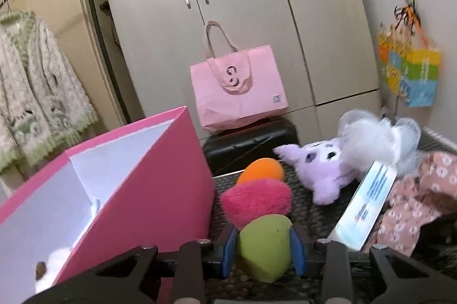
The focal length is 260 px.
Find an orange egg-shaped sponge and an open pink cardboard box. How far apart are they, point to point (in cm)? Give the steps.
Orange egg-shaped sponge: at (262, 170), depth ≈ 26.3 cm
Open pink cardboard box: at (147, 198), depth ≈ 14.0 cm
Difference in the image plane ≈ 7.0 cm
Depth difference = 26.3 - 14.0 = 12.3 cm
Total distance = √(difference in the image plane² + depth difference²) = √(7.0² + 12.3²) = 14.2 cm
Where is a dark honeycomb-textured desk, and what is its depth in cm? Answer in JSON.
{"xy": [323, 219], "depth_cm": 22.2}
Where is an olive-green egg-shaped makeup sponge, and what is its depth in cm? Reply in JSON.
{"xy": [265, 245], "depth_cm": 14.0}
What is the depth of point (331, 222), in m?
0.215
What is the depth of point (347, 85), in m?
1.051
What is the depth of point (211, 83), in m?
0.876
